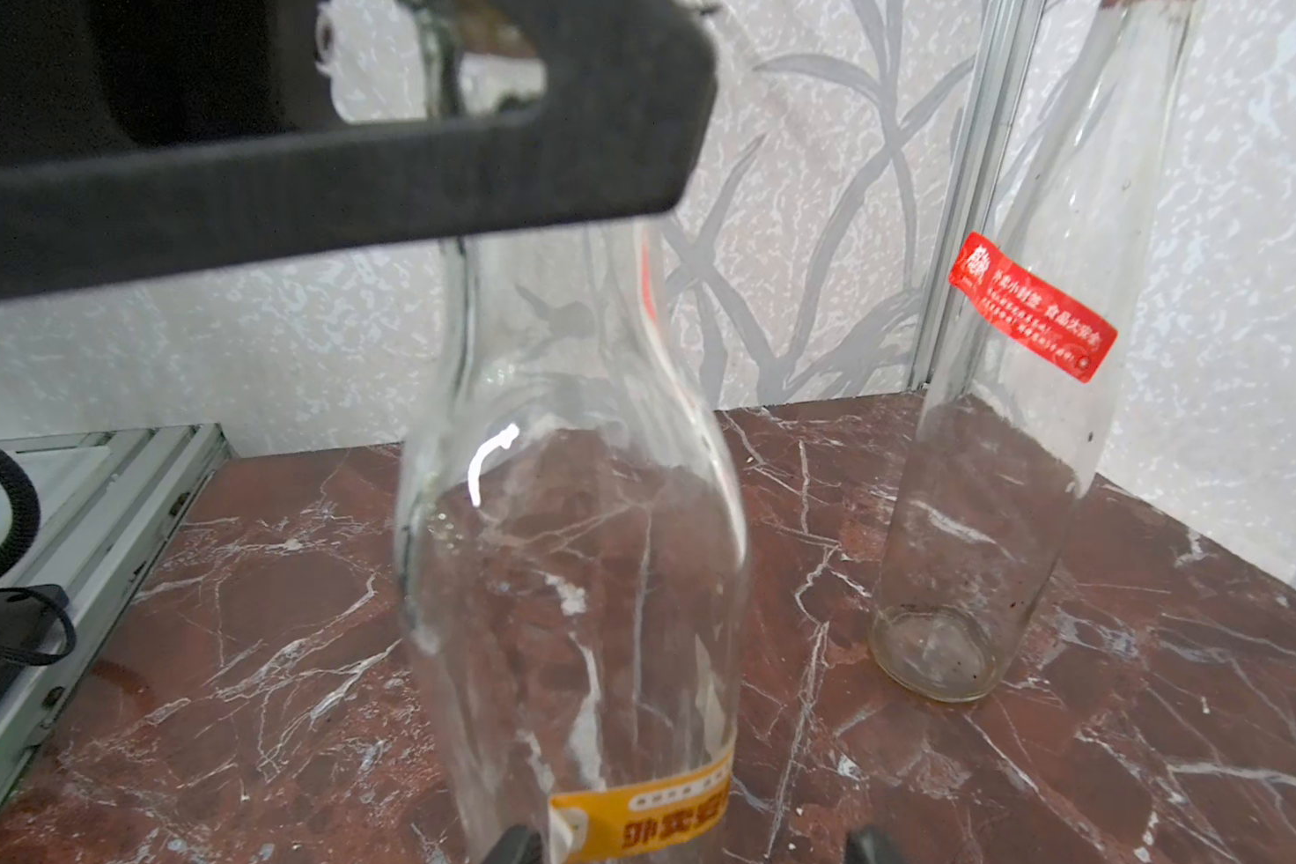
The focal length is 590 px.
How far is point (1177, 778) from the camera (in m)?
0.276
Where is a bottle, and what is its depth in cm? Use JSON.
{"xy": [1017, 409], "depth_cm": 23.4}
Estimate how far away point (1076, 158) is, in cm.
20.5
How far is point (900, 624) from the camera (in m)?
0.303
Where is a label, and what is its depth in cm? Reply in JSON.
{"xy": [1028, 311], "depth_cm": 21.9}
